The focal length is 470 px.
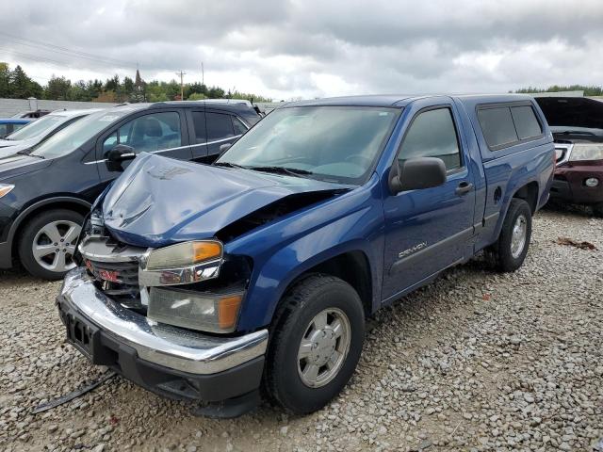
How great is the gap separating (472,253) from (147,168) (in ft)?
9.14

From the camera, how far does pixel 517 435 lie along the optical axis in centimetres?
253

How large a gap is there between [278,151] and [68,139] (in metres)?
3.11

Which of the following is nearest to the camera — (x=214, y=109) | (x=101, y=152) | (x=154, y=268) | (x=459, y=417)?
(x=154, y=268)

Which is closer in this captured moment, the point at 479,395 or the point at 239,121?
the point at 479,395

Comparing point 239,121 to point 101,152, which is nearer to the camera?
point 101,152

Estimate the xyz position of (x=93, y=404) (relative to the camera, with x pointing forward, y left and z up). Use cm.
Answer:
(279, 124, -106)

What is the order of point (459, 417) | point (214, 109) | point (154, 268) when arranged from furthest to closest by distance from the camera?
point (214, 109)
point (459, 417)
point (154, 268)

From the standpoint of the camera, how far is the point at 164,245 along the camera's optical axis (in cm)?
226

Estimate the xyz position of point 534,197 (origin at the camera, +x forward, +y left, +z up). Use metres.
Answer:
(5.12, -2.55, 0.31)

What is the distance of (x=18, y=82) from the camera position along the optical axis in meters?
70.1

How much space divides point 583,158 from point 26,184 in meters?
7.77

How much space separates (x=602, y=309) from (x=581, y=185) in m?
3.99

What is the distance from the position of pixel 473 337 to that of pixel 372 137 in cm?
173

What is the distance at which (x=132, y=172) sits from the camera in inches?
118

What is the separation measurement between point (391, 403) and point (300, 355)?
0.72 meters

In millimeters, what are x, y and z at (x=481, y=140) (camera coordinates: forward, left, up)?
(4023, -1551, 733)

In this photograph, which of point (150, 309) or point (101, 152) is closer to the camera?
point (150, 309)

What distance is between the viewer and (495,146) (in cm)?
420

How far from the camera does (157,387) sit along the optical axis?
2.24 m

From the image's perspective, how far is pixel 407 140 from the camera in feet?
10.6

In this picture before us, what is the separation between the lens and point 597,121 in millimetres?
8258

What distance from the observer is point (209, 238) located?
2207mm
